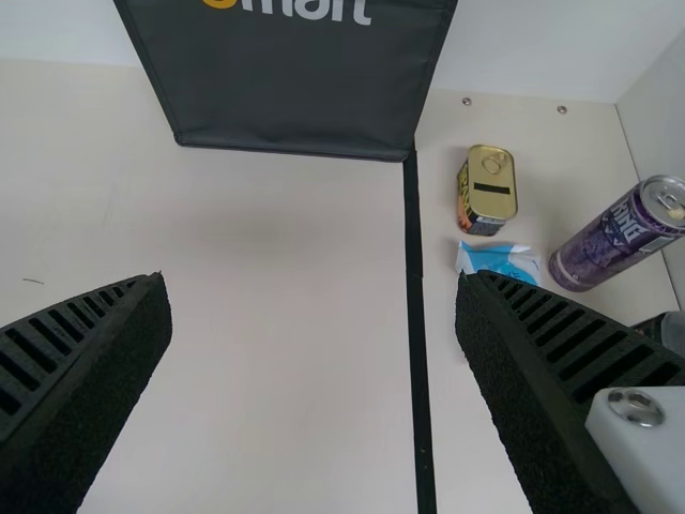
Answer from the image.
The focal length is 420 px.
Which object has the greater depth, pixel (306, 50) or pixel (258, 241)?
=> Pixel (258, 241).
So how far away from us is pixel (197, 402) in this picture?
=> Around 15.8 in.
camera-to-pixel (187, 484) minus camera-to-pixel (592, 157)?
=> Around -7.6 in.
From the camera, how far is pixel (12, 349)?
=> Around 3.0 in.
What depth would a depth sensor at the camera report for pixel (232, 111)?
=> Around 18.8 in.
